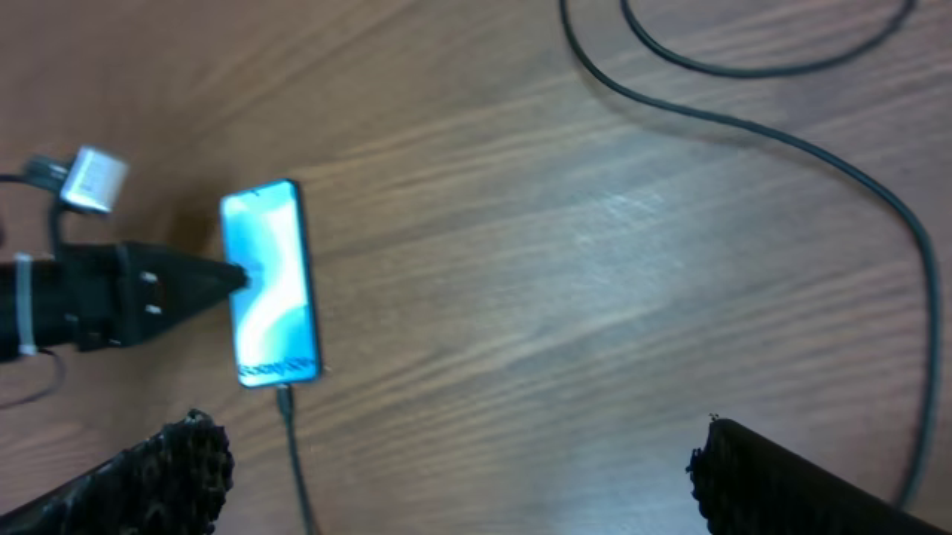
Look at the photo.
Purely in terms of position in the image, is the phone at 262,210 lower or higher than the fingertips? In the image, the phone at 262,210 appears higher than the fingertips.
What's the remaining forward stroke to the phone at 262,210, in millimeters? Something like 299 millimeters.
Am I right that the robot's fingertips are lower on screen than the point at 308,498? No.
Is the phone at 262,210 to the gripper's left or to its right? The answer is left.
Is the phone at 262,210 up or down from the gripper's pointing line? Go down.
